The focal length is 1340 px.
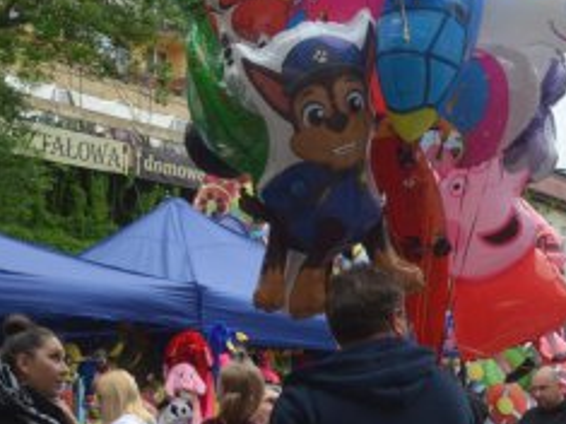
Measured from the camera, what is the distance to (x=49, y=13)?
16192mm

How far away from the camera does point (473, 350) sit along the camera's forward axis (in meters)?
6.22

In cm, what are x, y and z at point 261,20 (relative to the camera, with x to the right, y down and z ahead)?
(-9, -78, 546)

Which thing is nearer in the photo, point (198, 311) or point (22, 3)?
point (198, 311)

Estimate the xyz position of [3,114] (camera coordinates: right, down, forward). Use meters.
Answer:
(-3.54, -1.24, 16.87)

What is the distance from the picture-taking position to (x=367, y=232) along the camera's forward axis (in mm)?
5017

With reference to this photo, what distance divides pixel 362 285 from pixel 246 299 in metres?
5.10

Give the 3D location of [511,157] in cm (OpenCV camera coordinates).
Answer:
(102, -24, 602)

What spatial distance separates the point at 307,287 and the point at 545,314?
156 centimetres

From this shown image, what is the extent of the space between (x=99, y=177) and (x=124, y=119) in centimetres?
376

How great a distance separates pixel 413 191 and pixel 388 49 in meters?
0.65

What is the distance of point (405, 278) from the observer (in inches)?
193

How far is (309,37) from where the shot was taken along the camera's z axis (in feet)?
15.9

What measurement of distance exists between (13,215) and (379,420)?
14.7 metres

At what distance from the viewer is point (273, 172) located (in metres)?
5.06

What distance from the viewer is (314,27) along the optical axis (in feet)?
16.1

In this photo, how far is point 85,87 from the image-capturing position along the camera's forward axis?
31505 mm

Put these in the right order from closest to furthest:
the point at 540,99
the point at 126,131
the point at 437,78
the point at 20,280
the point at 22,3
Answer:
the point at 437,78, the point at 540,99, the point at 20,280, the point at 22,3, the point at 126,131

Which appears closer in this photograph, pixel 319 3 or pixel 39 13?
pixel 319 3

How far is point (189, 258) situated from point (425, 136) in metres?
4.80

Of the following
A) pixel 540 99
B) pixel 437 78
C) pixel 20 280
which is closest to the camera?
pixel 437 78

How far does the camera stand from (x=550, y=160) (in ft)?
19.9

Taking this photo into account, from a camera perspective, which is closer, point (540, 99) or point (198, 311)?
point (540, 99)
